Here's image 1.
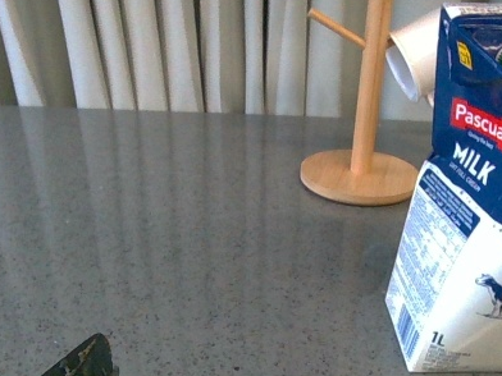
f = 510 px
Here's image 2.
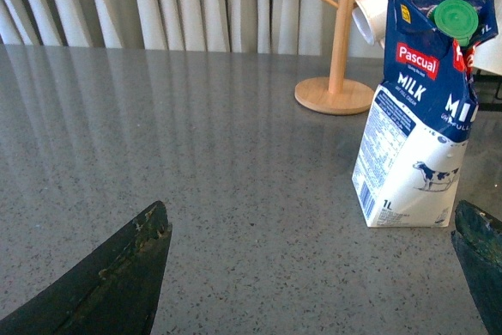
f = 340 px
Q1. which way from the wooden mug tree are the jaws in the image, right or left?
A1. left

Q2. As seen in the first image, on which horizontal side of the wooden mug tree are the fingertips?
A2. left

